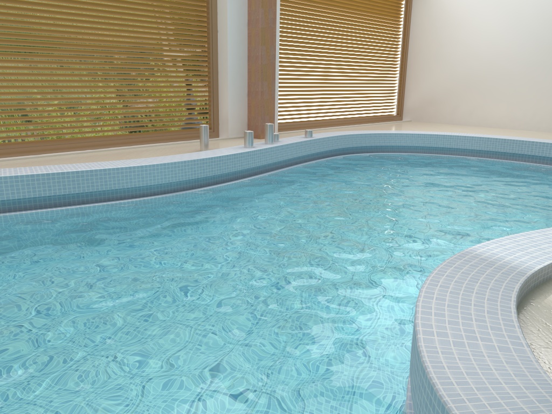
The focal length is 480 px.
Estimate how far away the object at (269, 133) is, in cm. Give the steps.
Edge pixels: (269, 123), (269, 144)
Physical size ≈ 26.8 cm
Apparent size = 144 − 123 = 21 px
Distance = focal length × physical size / apparent size = 480 × 26.8 / 21 = 612.6 cm
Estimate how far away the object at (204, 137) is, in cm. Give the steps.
Edge pixels: (204, 124), (204, 150)
Physical size ≈ 32.8 cm
Apparent size = 150 − 124 = 26 px
Distance = focal length × physical size / apparent size = 480 × 32.8 / 26 = 605.5 cm
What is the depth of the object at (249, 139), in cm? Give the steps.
Edge pixels: (248, 130), (248, 147)
Physical size ≈ 21.0 cm
Apparent size = 147 − 130 = 17 px
Distance = focal length × physical size / apparent size = 480 × 21.0 / 17 = 592.9 cm
